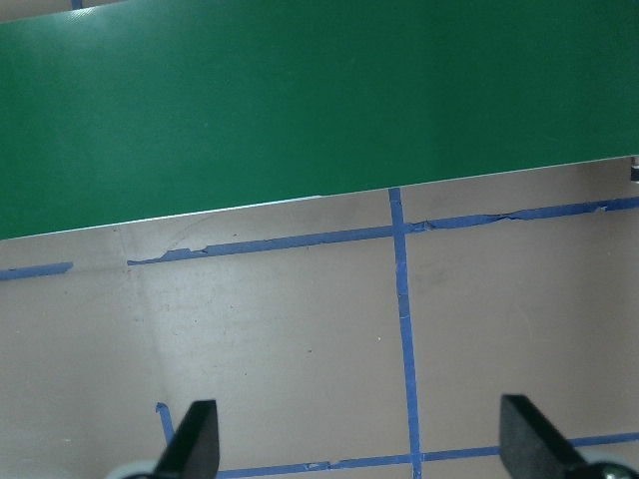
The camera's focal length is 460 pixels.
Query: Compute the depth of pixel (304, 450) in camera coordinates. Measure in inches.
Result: Approximately 18.6 inches.
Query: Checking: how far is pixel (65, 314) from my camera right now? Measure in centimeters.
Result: Looks like 44.1 centimeters.
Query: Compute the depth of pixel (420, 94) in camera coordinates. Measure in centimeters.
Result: Looks like 32.3 centimeters.
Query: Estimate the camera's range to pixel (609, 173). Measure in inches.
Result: Maybe 15.8 inches.
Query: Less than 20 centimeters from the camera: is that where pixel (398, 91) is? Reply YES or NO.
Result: NO
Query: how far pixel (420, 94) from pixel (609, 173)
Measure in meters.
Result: Approximately 0.201 meters.
